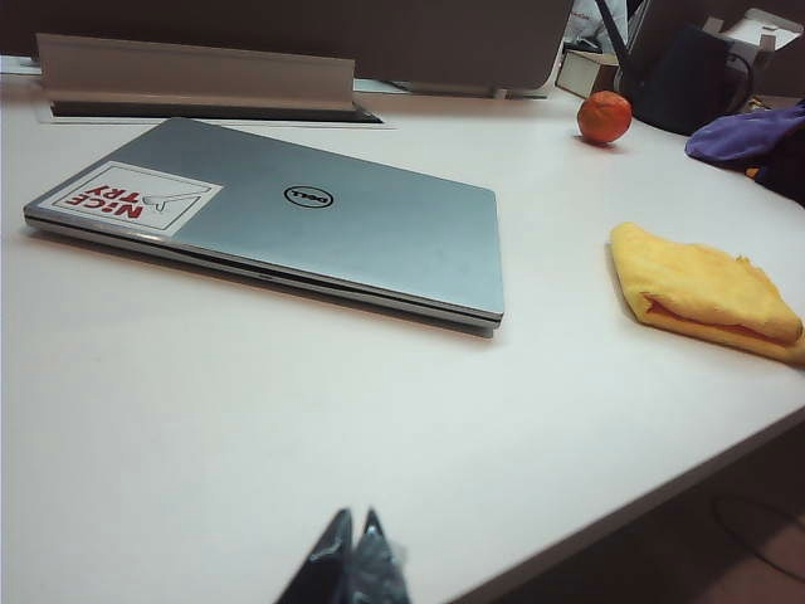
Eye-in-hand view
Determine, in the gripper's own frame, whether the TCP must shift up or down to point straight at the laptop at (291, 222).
Down.
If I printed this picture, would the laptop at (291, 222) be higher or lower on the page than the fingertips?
Higher.
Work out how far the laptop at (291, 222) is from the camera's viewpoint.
427 millimetres.
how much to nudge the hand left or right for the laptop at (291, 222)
Left 86 millimetres.
